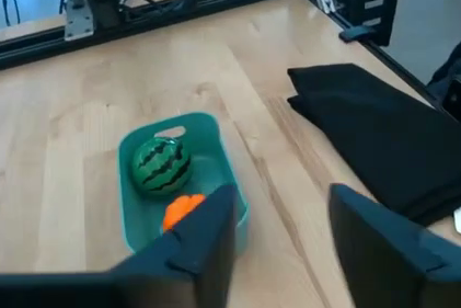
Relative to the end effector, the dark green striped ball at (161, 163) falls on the left.
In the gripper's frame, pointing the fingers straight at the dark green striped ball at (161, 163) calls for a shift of 10cm left and 8cm down.
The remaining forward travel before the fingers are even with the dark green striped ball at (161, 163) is 20cm.
